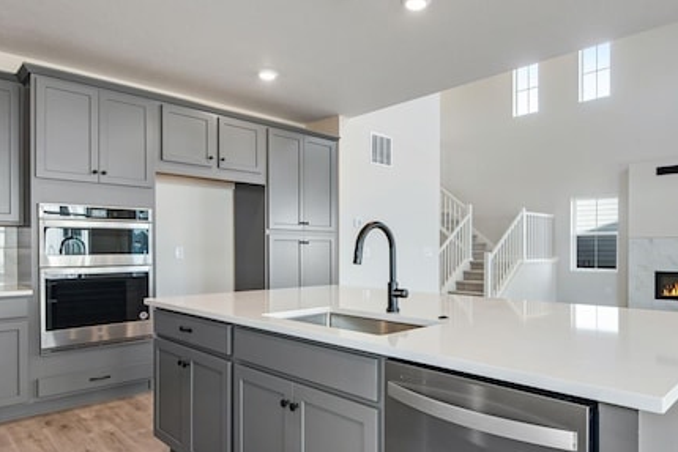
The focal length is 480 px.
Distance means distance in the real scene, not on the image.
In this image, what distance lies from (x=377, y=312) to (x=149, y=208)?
8.52 feet

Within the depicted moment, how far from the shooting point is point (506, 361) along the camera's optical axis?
113 cm

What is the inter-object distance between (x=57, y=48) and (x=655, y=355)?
162 inches

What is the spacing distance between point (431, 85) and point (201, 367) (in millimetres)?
3164

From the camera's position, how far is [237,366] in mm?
2077

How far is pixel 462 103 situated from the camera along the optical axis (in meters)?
10.5

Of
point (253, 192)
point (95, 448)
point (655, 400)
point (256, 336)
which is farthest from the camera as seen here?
point (253, 192)

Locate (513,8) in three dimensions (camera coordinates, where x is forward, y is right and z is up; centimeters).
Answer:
(288, 106, 131)

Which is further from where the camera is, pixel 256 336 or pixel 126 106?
pixel 126 106

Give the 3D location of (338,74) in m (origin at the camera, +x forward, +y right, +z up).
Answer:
(4.11, 0.02, 1.26)

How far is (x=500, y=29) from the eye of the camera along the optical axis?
10.4 feet

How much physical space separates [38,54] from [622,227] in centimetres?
836

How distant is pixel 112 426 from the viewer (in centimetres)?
327

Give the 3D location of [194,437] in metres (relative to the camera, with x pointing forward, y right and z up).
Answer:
(2.38, -0.69, -1.03)

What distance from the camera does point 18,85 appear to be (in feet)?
12.1

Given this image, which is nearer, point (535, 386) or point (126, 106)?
point (535, 386)

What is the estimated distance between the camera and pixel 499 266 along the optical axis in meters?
7.51

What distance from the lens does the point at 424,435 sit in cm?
129

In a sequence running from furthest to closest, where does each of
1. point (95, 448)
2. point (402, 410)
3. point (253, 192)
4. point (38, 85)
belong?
point (253, 192)
point (38, 85)
point (95, 448)
point (402, 410)

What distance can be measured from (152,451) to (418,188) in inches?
182

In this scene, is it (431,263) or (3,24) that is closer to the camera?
(3,24)

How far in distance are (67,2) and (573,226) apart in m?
8.24

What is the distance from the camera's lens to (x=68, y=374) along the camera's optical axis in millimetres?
3598
